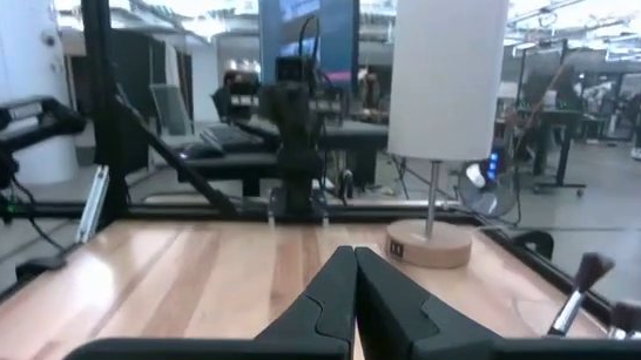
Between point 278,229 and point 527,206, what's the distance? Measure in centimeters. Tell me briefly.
About 387.5 centimeters.

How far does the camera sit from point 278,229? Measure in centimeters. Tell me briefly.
Roughly 72.2 centimeters from the viewpoint.

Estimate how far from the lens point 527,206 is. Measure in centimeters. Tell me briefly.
Estimated at 390.6 centimeters.

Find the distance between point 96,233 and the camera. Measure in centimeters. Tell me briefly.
About 66.2 centimeters from the camera.

